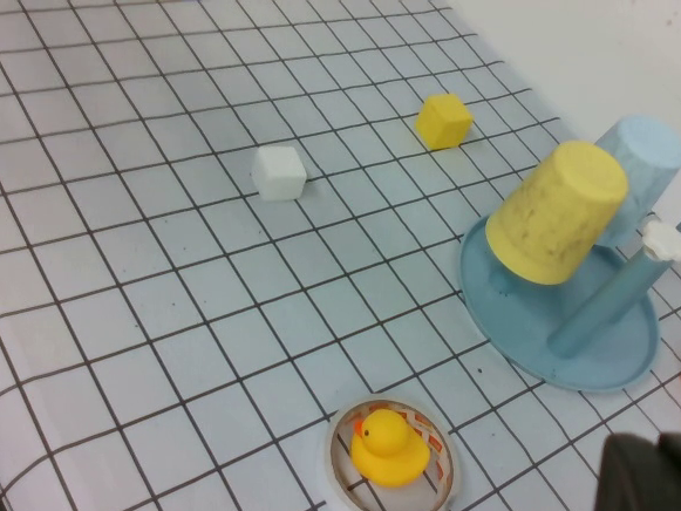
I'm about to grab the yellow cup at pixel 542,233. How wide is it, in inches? 2.5in
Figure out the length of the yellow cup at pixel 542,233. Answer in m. 0.102m
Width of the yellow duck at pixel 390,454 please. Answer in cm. 4.9cm
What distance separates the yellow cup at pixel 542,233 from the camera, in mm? 486mm
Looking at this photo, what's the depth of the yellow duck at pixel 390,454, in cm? 43.0cm
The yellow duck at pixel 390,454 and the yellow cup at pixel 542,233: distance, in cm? 18.3cm
